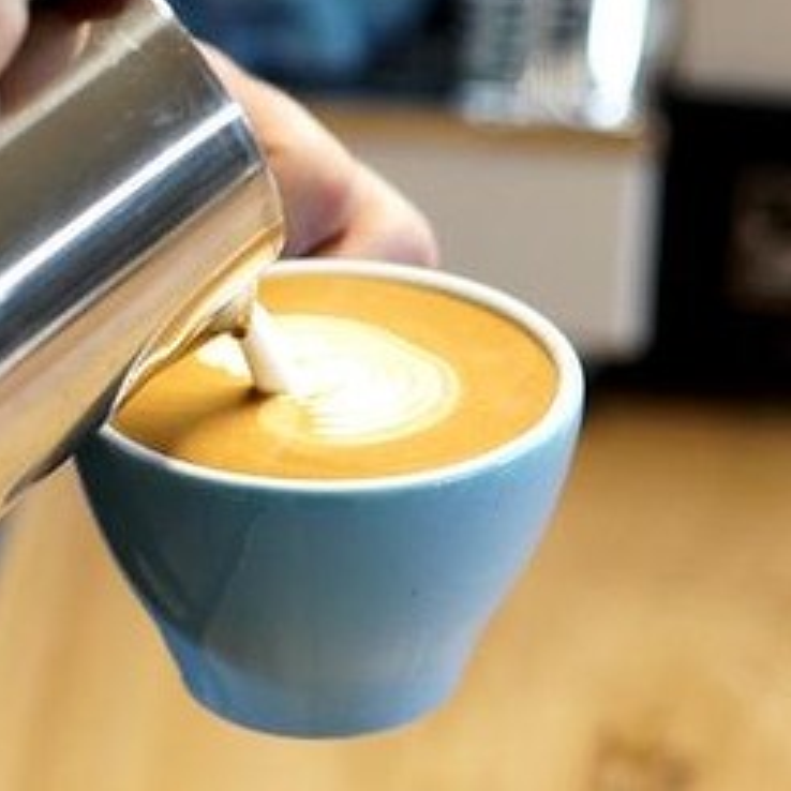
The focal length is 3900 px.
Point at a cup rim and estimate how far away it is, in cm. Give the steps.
Location: (426, 477)
Opposite edges: (98, 438), (573, 348)
Span in the image = sqrt((573 - 98)**2 + (438 - 348)**2) = 483 px
Real span ~ 8.9 cm
Depth = focal length * real span / span in the image = 3900 * 8.9 / 483 = 71.9 cm
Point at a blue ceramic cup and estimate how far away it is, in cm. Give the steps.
Location: (336, 557)
Opposite edges: (155, 622), (567, 461)
Span in the image = sqrt((567 - 155)**2 + (622 - 461)**2) = 442 px
Real span ~ 8.1 cm
Depth = focal length * real span / span in the image = 3900 * 8.1 / 442 = 71.5 cm
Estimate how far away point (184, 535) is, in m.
0.71
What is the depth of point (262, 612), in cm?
71.9
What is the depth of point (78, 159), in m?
0.65
